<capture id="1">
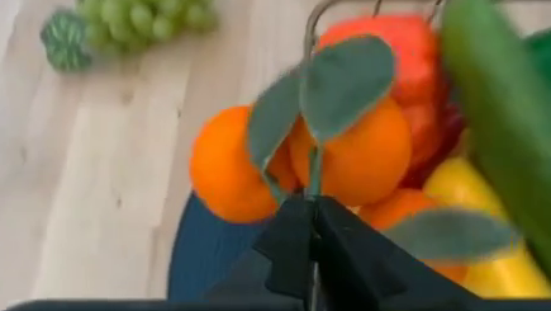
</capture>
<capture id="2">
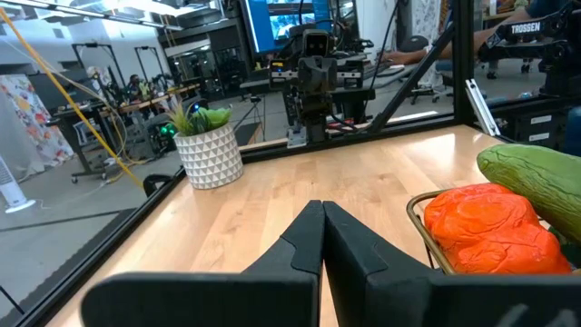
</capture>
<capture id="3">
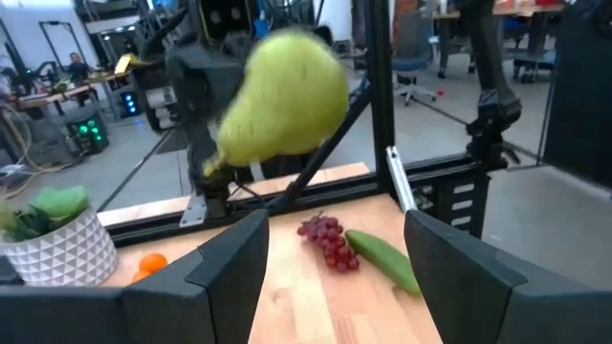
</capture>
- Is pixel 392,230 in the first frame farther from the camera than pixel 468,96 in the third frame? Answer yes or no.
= no
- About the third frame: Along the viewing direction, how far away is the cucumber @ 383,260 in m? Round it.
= 0.46
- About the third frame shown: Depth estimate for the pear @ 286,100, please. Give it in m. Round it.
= 0.18
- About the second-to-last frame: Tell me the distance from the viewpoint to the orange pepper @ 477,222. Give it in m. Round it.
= 0.16
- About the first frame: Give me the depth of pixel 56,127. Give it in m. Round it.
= 0.35
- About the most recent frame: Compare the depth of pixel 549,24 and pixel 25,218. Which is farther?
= pixel 549,24
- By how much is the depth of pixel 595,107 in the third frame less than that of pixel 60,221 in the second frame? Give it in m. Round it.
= 1.13
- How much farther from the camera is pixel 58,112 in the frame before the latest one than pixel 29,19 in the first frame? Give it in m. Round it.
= 3.46
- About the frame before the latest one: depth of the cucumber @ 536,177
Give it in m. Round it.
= 0.16
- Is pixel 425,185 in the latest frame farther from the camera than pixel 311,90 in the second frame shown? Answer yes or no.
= yes
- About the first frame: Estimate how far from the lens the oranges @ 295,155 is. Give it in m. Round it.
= 0.15
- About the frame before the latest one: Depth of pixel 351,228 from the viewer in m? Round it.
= 0.08
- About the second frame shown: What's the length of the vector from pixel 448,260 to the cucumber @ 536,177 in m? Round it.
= 0.07
